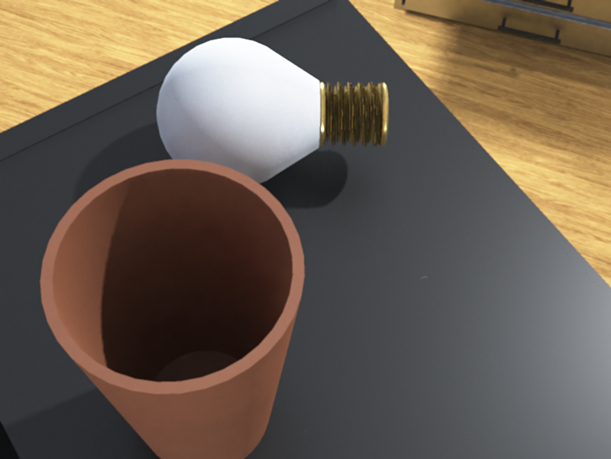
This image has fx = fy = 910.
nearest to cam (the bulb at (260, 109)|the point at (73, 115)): the bulb at (260, 109)
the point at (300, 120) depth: 33.7 cm
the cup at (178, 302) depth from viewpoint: 30.1 cm
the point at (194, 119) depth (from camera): 32.7 cm
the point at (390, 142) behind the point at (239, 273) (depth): 10.3 cm
